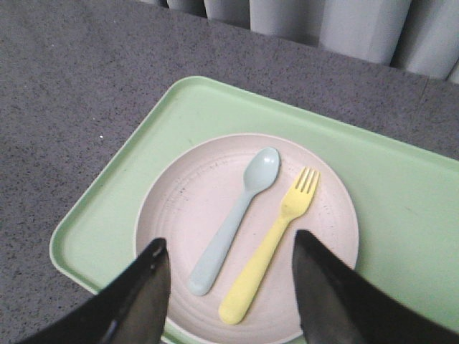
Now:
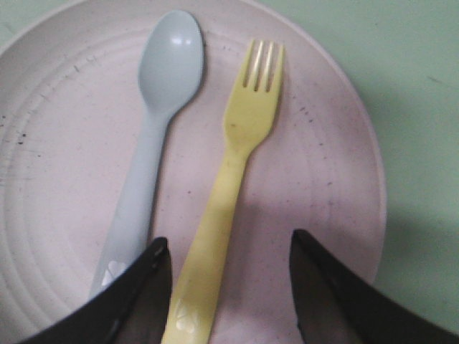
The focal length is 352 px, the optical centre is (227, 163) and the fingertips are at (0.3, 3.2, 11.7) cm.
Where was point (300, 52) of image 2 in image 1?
[327, 177]
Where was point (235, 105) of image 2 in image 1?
[289, 196]
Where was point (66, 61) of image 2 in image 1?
[212, 160]
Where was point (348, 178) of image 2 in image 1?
[342, 246]
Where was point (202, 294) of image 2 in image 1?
[248, 286]
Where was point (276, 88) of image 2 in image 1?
[312, 192]
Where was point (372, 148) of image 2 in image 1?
[354, 229]
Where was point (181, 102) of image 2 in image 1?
[261, 188]
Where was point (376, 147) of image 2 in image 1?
[356, 229]
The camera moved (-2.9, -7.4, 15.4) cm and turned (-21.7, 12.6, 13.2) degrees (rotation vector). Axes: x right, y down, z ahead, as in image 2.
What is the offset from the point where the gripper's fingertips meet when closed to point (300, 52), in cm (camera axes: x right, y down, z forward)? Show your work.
Same point in image 1: (327, 177)
Lens distortion: small
With the camera's turn undone = (327, 177) rotated by (21.7, -12.6, -13.2) degrees = (235, 26)
Shift in x = 235 - 300 = -65 px
Pixels from centre = 235 - 227 = 8 px
Depth = (focal length * move right - pixels from centre * move ahead) / shift = (352 * (-2.9) - 8 * 15.4) / (-65) = (-1020.8 - 123.2) / (-65) = -1144 / (-65) = 17.6 cm
Right of the camera = (x - centre x) * depth / focal length = (300 - 227) * 17.6 / 352 = 3.7 cm
Down from the camera = (y - centre y) * depth / focal length = (52 - 163) * 17.6 / 352 = -5.6 cm
From the fingertips = (right, down, depth) - fingertips = (3.7, -5.6, 17.6) - (0.3, 3.2, 11.7) = (3.4, -8.8, 5.9) cm
Between the fingers? no
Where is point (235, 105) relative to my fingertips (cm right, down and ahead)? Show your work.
Same point in image 1: (289, 196)
Lens distortion: small
With the camera's turn undone = (289, 196) rotated by (21.7, -12.6, -13.2) degrees = (202, 54)
Shift in y = 54 - 105 = -51 px
Pixels from centre = 54 - 163 = -109 px
Depth = (focal length * move down - pixels from centre * move ahead) / shift = (352 * (-7.4) - (-109) * 15.4) / (-51) = (-2604.8 - (-1678.6)) / (-51) = -926.2 / (-51) = 18.2 cm
Right of the camera = (x - centre x) * depth / focal length = (235 - 227) * 18.2 / 352 = 0.4 cm
Down from the camera = (y - centre y) * depth / focal length = (105 - 163) * 18.2 / 352 = -3.0 cm
From the fingertips = (right, down, depth) - fingertips = (0.4, -3.0, 18.2) - (0.3, 3.2, 11.7) = (0.1, -6.2, 6.5) cm
Between the fingers? no
